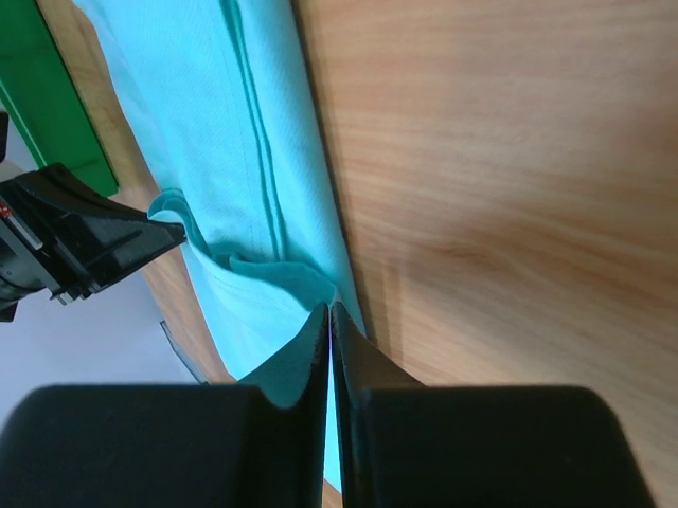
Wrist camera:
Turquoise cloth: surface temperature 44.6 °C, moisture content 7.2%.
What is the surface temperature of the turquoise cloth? The surface temperature of the turquoise cloth is 44.6 °C.
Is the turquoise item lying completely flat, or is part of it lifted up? Part of it is lifted up
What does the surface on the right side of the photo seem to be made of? Wood, or something wood-look
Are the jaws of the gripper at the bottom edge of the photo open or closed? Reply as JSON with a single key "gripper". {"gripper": "closed"}
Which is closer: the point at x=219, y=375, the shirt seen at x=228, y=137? The shirt seen at x=228, y=137 is closest.
